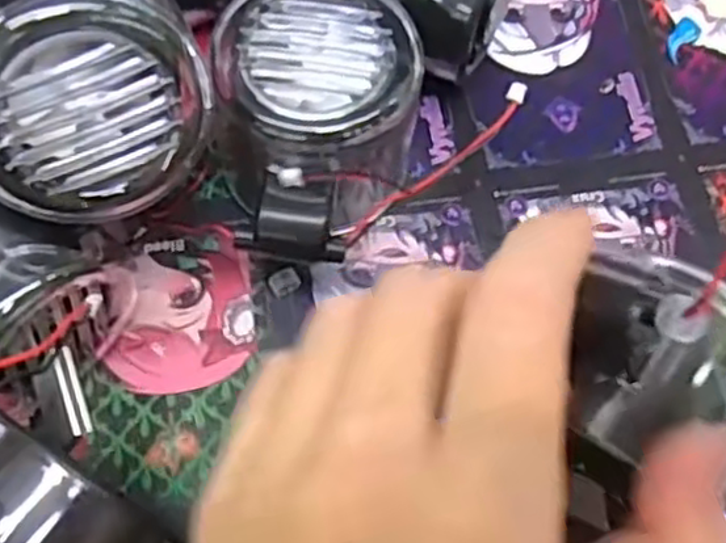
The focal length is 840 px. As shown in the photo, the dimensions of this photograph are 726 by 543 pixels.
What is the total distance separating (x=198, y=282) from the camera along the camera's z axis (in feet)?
0.81

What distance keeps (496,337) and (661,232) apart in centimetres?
14.7

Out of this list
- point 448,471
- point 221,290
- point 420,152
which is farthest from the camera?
point 420,152

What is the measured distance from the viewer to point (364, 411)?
14.1 cm

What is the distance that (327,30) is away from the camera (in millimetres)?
227

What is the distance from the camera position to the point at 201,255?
25.3 centimetres

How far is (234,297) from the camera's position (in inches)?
9.72

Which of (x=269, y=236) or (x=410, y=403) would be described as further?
(x=269, y=236)

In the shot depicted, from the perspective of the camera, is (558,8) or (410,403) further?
(558,8)

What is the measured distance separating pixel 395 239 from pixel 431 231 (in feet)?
0.04

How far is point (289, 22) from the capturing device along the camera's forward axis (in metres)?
0.23

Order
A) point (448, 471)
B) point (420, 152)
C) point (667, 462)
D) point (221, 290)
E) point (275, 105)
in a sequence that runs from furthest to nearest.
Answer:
point (420, 152)
point (221, 290)
point (275, 105)
point (667, 462)
point (448, 471)

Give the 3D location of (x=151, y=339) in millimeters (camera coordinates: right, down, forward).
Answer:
(-61, 20, 241)

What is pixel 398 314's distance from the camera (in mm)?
152

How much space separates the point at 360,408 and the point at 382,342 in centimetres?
1.3

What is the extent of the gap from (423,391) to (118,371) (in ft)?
0.42

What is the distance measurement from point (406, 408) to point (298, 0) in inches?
5.25

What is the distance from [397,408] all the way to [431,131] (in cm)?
15.3

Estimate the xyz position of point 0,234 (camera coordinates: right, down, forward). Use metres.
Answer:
(-0.090, -0.009, 0.205)

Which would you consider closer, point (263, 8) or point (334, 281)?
point (263, 8)

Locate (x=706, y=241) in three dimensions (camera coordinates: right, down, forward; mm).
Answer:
(105, -9, 261)

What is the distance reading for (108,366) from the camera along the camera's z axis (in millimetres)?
239

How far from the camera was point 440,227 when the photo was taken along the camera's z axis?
0.26 meters
